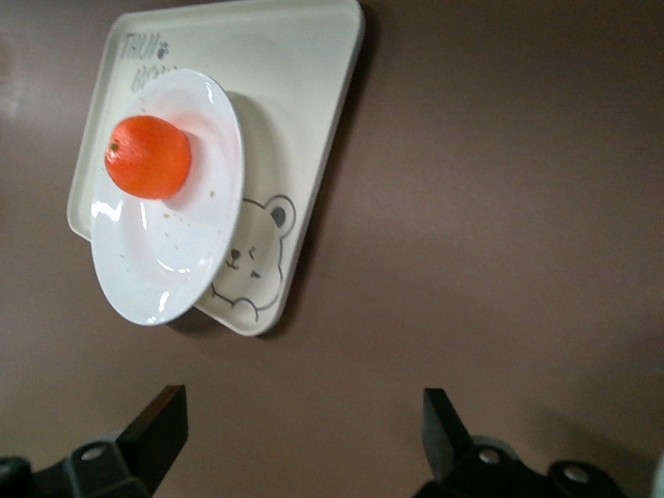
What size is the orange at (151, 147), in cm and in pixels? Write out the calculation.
Real span: about 7.0 cm
Opposite edges: (136, 195), (161, 119)
Span in the image = sqrt((161 - 136)^2 + (195 - 119)^2) = 80 px
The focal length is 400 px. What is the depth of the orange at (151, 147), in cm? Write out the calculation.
Distance from the camera = focal length * real span / span in the image = 400 * 7.0 / 80 = 35.0 cm
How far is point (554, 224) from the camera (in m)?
0.207
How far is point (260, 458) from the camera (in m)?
0.303
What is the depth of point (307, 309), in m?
0.291
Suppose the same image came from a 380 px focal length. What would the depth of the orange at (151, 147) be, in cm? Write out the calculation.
Distance from the camera = focal length * real span / span in the image = 380 * 7.0 / 80 = 33.2 cm
